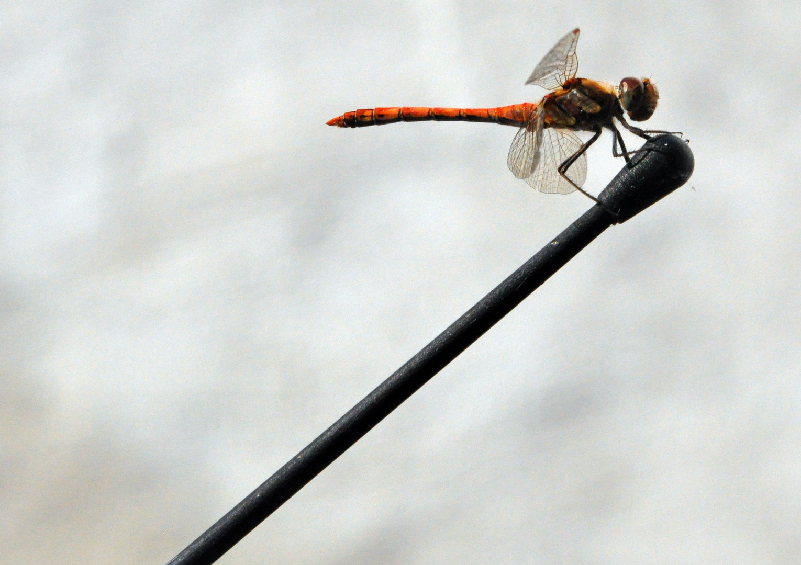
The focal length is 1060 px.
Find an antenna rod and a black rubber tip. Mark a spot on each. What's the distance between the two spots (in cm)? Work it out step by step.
Antenna rod: at (432, 359), depth ≈ 11.3 cm
Black rubber tip: at (648, 177), depth ≈ 11.6 cm
Offset in the image plane ≈ 3.1 cm
Depth offset = 11.6 − 11.3 = 0.3 cm
Total distance = √(offset in the image plane² + depth offset²) = √(3.1² + 0.3²) = 3.1 cm
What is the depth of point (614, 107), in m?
0.15
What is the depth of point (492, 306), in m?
0.11
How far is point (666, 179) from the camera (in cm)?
11.6
